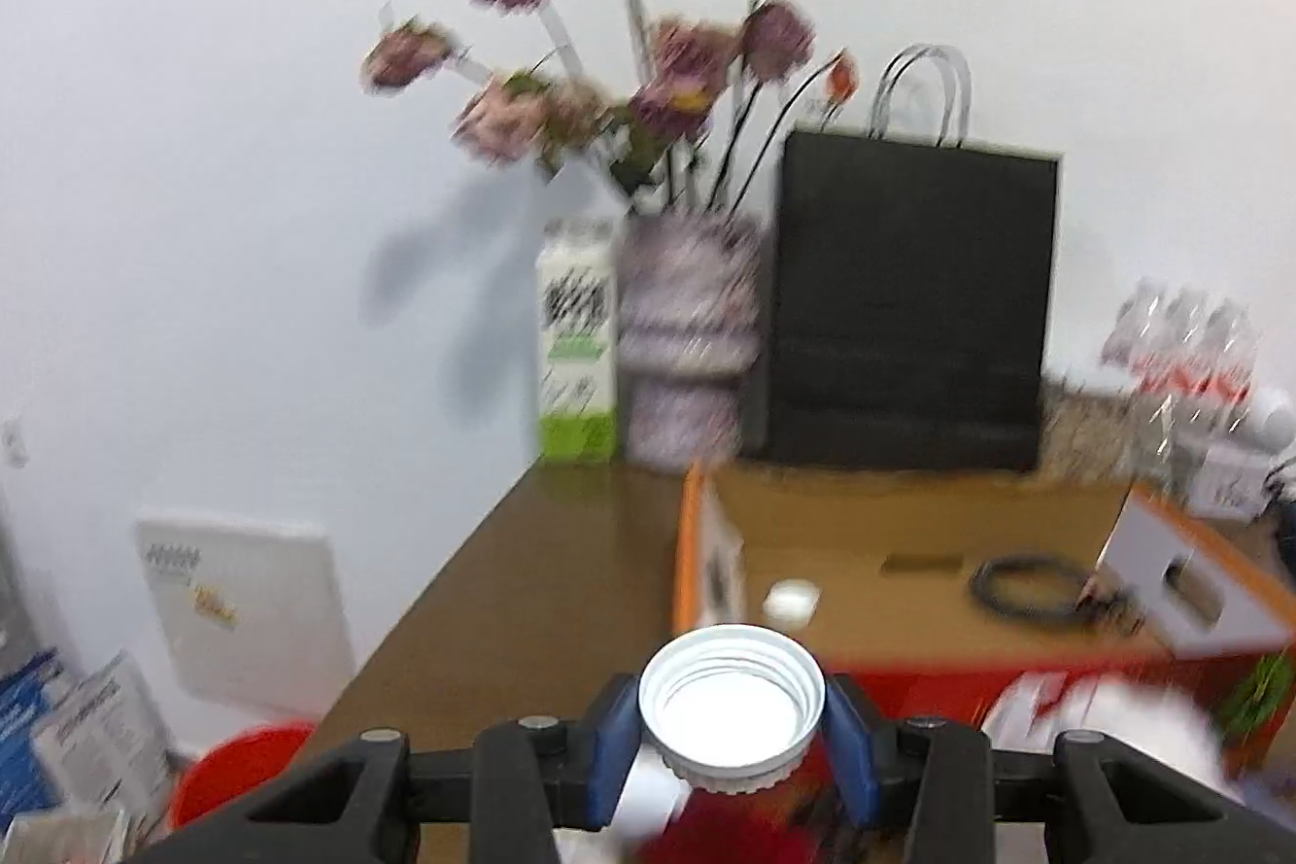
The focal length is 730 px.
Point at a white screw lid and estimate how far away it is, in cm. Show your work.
Position in the image: (732, 712)
Edges: (732, 625), (732, 795)
Apparent span = 795 - 625 = 170 px
Real span: about 3.6 cm
Depth = focal length * real span / apparent span = 730 * 3.6 / 170 = 15.5 cm
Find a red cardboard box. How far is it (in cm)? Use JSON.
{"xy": [1182, 675], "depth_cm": 28.2}
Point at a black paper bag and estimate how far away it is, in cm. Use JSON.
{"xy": [911, 309], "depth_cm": 62.8}
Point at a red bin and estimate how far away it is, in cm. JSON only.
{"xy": [241, 771], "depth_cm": 85.7}
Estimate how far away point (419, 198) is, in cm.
71.0
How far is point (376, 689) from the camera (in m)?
0.349
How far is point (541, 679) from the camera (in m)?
0.373
